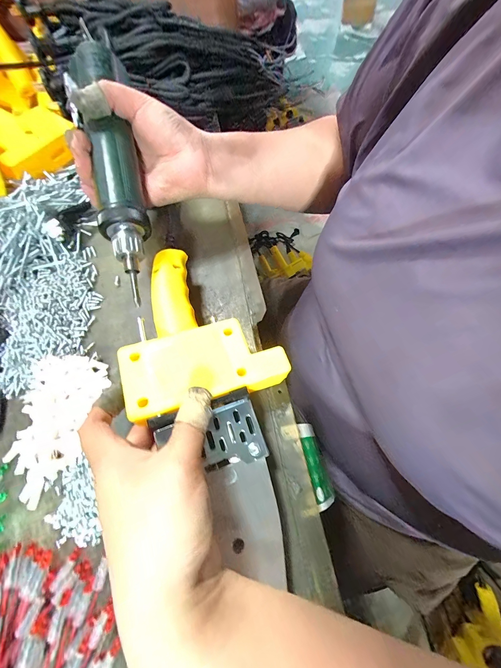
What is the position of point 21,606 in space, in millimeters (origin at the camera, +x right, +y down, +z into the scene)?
(-158, 188, 178)

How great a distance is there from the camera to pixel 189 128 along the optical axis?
0.793 feet

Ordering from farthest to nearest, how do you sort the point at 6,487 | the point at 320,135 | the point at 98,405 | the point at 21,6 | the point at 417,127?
the point at 21,6, the point at 320,135, the point at 6,487, the point at 98,405, the point at 417,127

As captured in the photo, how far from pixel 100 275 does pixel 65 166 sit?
223 mm

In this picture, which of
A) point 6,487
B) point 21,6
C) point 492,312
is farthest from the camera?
point 21,6

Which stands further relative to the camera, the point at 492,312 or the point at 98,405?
the point at 98,405

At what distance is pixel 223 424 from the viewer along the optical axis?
0.646ft

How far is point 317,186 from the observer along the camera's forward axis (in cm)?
30.8

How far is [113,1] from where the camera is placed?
13.43 inches

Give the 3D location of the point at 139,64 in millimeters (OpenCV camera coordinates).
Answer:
(-165, -400, 382)

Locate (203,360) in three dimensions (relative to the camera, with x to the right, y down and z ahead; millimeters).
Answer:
(-38, 21, 204)

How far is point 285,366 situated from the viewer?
0.207 metres

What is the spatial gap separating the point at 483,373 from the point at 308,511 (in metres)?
0.161

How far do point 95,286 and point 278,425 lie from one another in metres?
0.263

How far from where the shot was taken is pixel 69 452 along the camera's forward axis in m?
0.221

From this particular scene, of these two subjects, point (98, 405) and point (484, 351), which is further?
point (98, 405)

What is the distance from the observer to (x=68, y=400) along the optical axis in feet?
0.783

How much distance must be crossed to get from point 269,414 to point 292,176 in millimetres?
258

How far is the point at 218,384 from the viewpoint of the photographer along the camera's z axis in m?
0.195

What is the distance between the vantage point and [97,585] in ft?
0.607

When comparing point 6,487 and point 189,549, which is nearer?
point 189,549

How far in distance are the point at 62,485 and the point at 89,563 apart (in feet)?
0.205

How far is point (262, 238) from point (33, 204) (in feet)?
3.434
